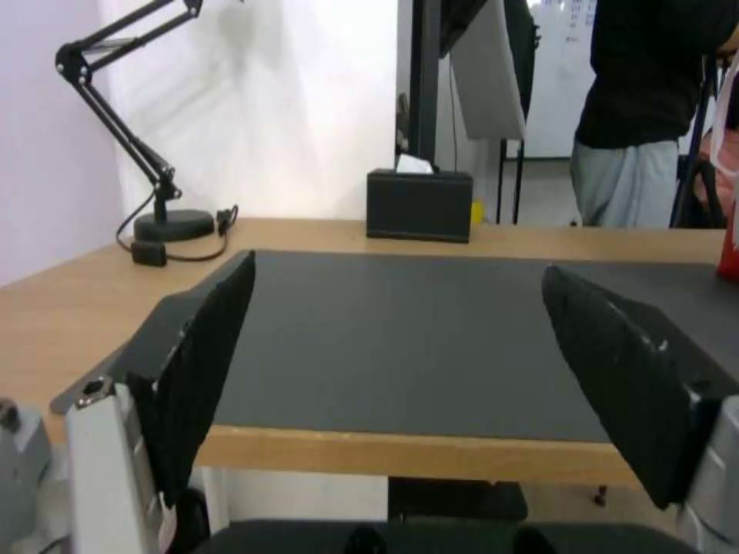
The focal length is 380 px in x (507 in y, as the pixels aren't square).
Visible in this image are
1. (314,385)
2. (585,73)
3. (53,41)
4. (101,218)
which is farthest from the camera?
(585,73)

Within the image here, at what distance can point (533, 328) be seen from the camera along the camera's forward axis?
38.9 cm

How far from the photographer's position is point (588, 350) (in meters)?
0.104

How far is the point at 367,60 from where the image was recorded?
801mm

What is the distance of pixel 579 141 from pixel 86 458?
1.614m

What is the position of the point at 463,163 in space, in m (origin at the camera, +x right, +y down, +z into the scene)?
(0.700, -0.663, 2.770)

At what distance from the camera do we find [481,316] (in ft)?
1.349

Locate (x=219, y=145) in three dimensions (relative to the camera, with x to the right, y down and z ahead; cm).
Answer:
(-34.2, -23.6, 84.9)

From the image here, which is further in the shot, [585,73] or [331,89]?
[585,73]

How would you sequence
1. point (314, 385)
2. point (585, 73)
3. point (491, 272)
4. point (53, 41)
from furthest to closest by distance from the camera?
point (585, 73), point (53, 41), point (491, 272), point (314, 385)

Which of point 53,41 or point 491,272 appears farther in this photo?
point 53,41

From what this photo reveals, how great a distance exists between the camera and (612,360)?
94 millimetres

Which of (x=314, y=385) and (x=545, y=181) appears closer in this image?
(x=314, y=385)

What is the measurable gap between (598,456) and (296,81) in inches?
30.35

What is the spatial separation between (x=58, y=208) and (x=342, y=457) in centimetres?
81.5

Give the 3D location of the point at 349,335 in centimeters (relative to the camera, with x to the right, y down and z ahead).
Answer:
(-1.9, 4.0, 37.3)

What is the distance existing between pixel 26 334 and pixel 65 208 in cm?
51.8

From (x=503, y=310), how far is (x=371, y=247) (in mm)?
272

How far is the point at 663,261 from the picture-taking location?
57.7 cm

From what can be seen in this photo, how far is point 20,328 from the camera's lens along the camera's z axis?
14.81 inches

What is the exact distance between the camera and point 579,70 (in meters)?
2.453

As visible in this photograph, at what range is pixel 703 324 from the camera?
1.261ft

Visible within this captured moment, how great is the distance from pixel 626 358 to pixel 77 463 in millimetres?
115
